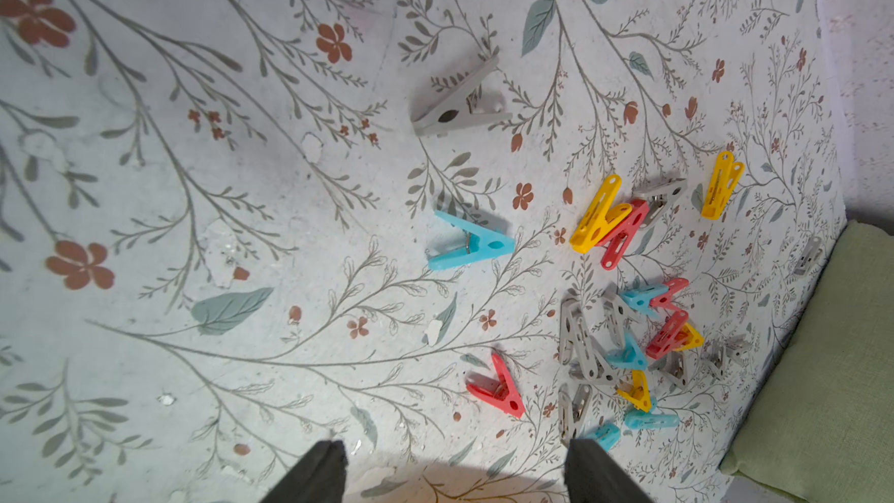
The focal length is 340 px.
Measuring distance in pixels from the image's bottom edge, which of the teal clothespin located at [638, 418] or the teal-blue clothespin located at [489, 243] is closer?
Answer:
the teal clothespin
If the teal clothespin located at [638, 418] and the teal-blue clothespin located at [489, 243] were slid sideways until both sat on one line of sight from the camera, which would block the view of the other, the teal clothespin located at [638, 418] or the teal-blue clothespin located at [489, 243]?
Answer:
the teal-blue clothespin
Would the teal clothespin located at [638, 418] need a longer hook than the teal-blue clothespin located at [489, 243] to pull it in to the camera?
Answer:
yes
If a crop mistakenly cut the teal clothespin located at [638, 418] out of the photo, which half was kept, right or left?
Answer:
left
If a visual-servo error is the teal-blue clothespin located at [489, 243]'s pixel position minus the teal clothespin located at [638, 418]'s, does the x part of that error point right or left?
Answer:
left
